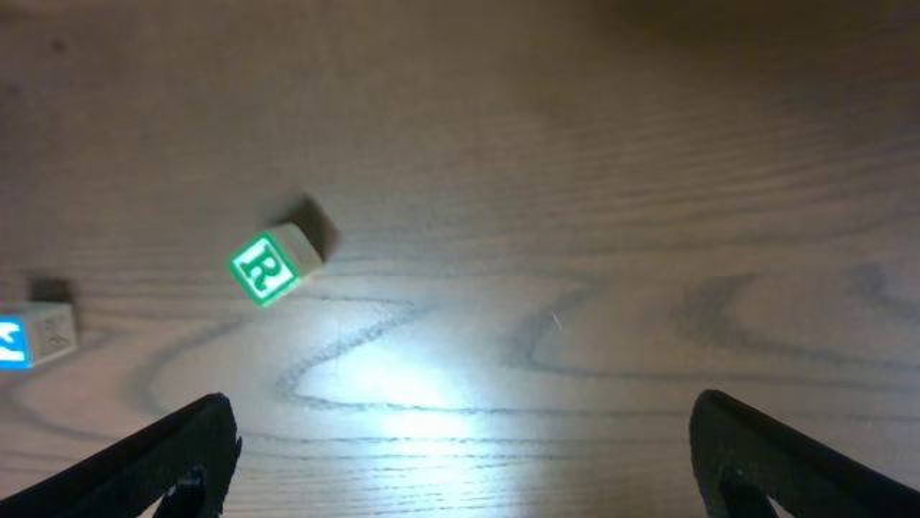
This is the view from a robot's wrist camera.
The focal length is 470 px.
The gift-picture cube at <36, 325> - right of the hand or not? No
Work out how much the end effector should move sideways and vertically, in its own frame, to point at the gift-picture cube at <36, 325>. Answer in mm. Left: 235 millimeters, down: 71 millimeters.
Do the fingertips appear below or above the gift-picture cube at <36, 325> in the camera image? Below.
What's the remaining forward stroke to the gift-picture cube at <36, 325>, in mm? 145 millimeters.
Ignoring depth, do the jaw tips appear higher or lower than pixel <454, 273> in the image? Lower.
